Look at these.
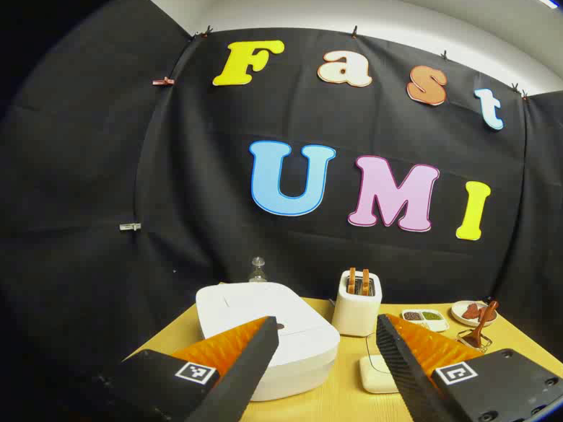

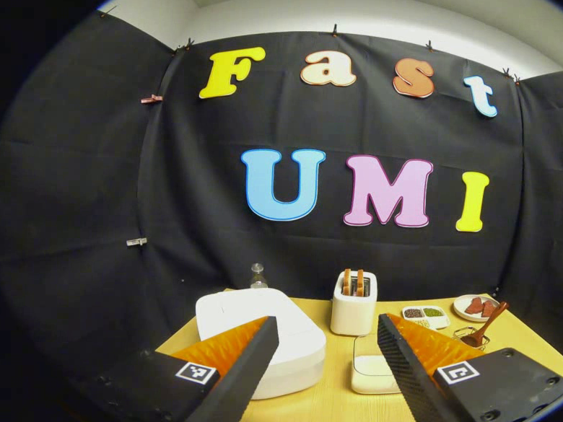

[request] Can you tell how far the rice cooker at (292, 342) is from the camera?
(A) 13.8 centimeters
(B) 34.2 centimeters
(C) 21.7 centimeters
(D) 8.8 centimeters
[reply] B
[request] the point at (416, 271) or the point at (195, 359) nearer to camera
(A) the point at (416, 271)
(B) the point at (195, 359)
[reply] B
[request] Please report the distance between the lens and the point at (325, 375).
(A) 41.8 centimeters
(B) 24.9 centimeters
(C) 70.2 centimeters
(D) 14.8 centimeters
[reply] A
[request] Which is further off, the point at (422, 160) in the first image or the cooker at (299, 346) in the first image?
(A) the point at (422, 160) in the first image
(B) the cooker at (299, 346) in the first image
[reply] A
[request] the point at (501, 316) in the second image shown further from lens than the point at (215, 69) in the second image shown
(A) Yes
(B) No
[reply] B
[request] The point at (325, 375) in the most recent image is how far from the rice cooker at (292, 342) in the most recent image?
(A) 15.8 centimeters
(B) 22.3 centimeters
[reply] B
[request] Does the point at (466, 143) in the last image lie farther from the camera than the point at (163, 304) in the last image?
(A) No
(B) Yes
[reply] A
